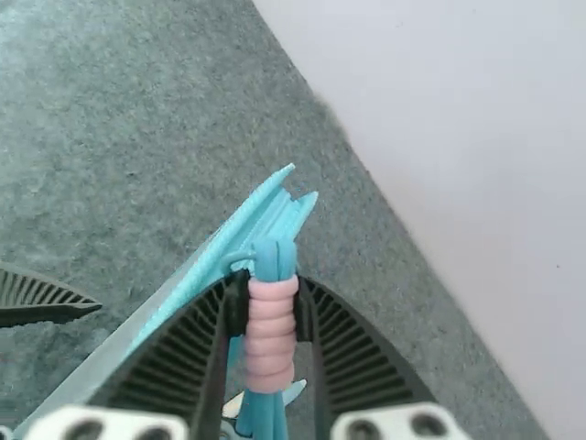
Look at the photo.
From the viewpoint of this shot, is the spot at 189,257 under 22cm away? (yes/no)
no
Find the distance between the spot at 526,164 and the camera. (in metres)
about 0.418m
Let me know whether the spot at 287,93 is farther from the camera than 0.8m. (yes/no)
no
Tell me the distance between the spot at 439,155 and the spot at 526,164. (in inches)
about 3.5in
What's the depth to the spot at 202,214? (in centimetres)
about 36.6cm
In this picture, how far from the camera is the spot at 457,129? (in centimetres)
about 45.1cm
